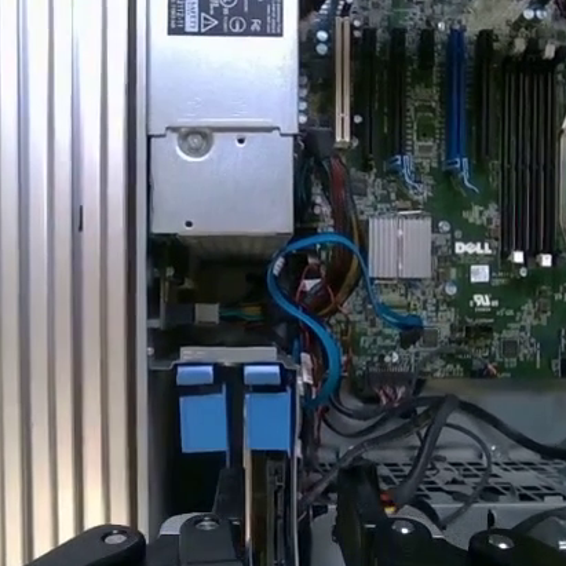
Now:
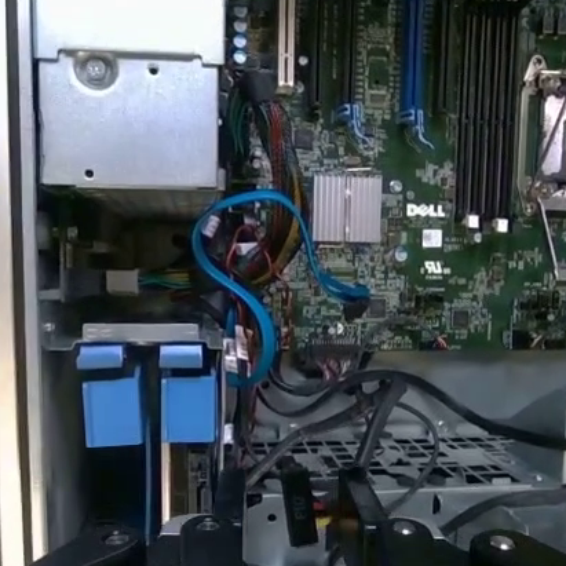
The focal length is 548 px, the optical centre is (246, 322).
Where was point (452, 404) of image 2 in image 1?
[504, 428]
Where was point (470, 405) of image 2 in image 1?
[521, 429]
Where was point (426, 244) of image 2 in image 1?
[474, 279]
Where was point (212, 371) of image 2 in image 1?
[288, 388]
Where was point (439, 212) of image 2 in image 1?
[486, 249]
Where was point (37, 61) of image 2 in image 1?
[150, 136]
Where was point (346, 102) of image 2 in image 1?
[397, 153]
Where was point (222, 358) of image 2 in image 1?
[296, 377]
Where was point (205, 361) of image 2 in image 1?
[282, 379]
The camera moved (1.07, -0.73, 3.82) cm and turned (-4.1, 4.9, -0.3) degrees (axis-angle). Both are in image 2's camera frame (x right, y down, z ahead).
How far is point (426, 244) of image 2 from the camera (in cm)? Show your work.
In image 1: (474, 279)
Lens distortion: small
Without the rotation = (474, 279) rotated by (4.1, -4.9, 0.3) degrees = (423, 242)
Parallax in x = 423 - 426 = -3 px, too small to triangulate
Depth ≈ 35.7 cm
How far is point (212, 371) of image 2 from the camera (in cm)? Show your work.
In image 1: (288, 388)
Lens distortion: small
Without the rotation = (288, 388) rotated by (4.1, -4.9, 0.3) degrees = (241, 348)
Parallax in x = 241 - 212 = 29 px
Pixels from centre = 241 - 246 = -5 px
Depth = (focal length × move right - pixels from centre × move ahead) / parallax = (548 × 1.07 - (-5) × 3.82) / 29 = (586.36 - (-19.1)) / 29 = 605.46 / 29 = 20.9 cm
